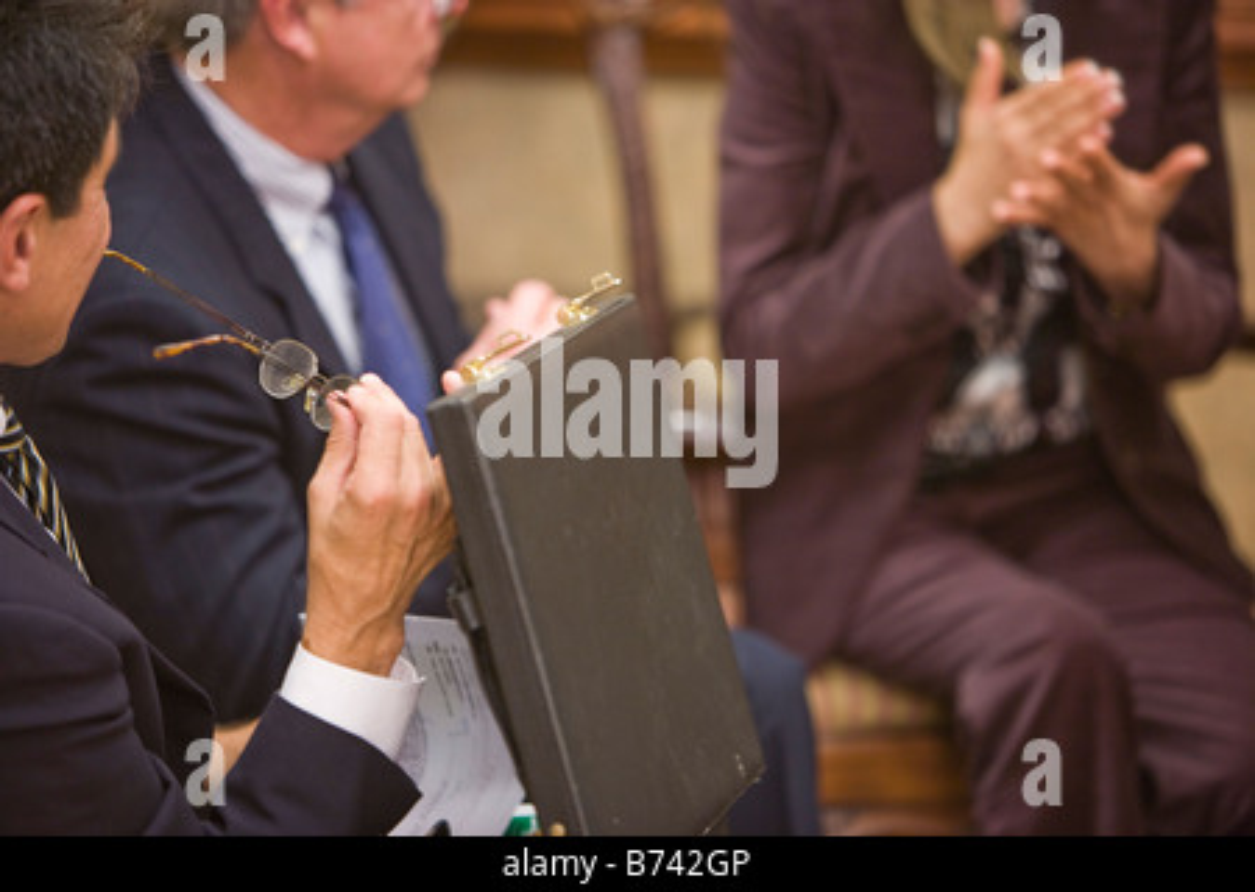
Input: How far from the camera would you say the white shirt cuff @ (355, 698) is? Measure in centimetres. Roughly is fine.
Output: I'd say 136 cm.
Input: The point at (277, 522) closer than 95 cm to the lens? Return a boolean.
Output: False
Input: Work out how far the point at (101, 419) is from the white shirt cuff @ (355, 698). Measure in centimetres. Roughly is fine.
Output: Looks like 31 cm.
